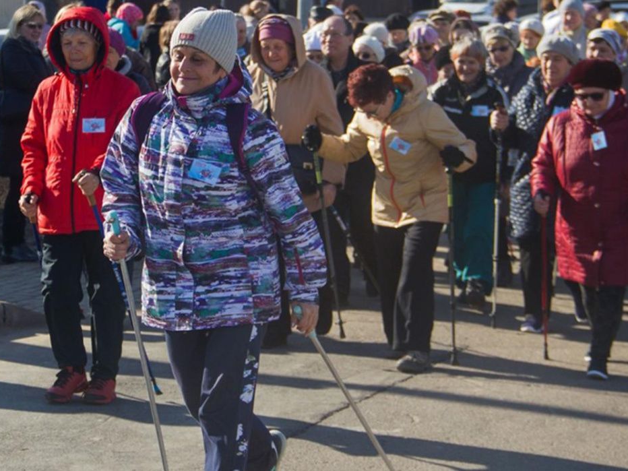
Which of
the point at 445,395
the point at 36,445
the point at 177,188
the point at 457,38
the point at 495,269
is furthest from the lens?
the point at 457,38

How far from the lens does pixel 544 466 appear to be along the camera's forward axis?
5.95 metres

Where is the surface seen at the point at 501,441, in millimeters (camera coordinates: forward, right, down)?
(6329, 947, 1037)

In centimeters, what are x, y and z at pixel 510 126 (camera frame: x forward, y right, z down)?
(872, 137, -76)

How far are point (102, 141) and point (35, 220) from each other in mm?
540

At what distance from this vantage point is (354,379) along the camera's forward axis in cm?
743

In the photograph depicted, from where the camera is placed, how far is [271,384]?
726 centimetres

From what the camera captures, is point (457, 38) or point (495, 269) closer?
point (495, 269)

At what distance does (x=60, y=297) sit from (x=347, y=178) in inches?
141

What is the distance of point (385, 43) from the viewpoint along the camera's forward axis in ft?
41.6

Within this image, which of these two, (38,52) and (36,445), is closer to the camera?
(36,445)

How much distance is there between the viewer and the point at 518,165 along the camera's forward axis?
8805 mm

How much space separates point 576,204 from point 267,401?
2.23 m

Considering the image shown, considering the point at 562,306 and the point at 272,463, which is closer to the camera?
the point at 272,463

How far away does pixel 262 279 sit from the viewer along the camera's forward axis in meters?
4.70

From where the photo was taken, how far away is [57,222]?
6515 mm

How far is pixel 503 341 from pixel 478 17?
23.5 metres

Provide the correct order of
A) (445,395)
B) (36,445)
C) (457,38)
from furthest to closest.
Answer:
(457,38), (445,395), (36,445)

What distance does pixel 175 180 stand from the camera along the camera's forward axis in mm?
4603

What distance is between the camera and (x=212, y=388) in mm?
4597

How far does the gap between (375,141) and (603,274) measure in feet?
5.22

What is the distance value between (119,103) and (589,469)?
301 centimetres

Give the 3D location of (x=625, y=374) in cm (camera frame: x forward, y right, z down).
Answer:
(775, 193, 86)
